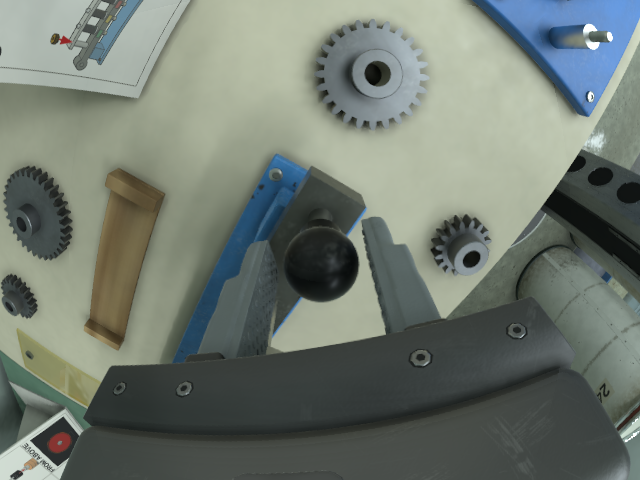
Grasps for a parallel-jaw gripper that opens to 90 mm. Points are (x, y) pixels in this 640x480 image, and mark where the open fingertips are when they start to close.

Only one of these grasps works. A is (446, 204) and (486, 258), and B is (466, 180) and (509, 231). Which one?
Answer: A

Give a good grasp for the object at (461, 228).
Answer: [[429, 275], [489, 210]]

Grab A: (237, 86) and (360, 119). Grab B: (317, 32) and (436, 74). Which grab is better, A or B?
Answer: B

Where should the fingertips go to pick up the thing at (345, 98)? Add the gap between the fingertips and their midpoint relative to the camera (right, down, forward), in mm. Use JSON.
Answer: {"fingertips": [[307, 57], [430, 95]], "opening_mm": 90, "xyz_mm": [35, -113, 197]}

